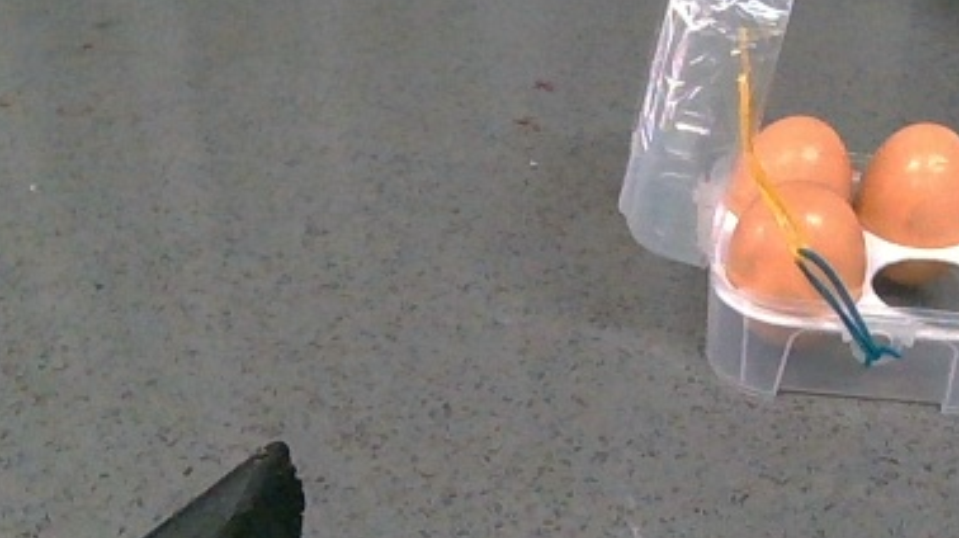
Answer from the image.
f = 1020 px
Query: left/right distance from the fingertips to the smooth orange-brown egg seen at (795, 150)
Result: right by 4.8 centimetres
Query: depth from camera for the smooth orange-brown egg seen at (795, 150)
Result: 33.1 centimetres
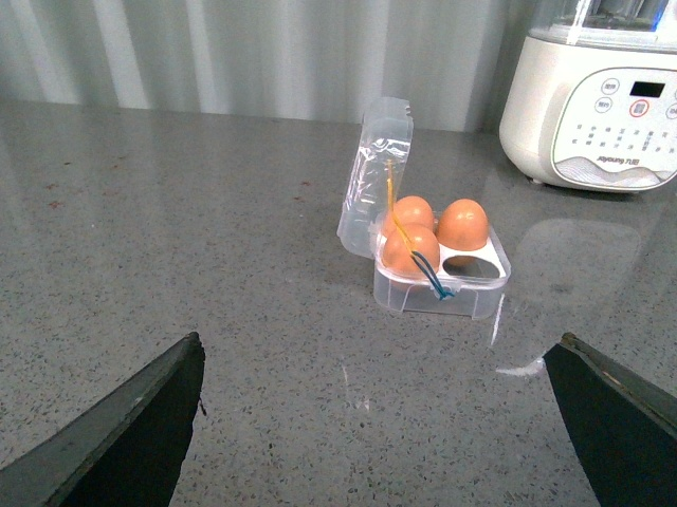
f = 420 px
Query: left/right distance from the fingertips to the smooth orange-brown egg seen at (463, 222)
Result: right by 9.0 centimetres
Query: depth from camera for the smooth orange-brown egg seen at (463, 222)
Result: 33.1 centimetres
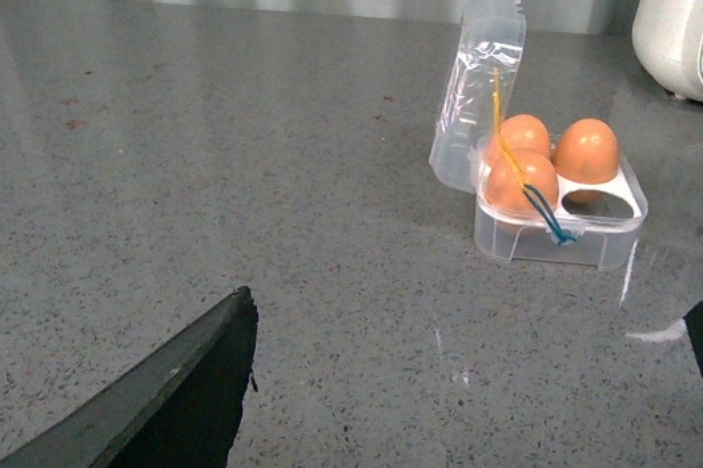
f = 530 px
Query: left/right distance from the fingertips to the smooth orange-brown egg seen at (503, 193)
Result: right by 3.6 centimetres
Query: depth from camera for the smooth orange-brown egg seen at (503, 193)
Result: 30.0 centimetres
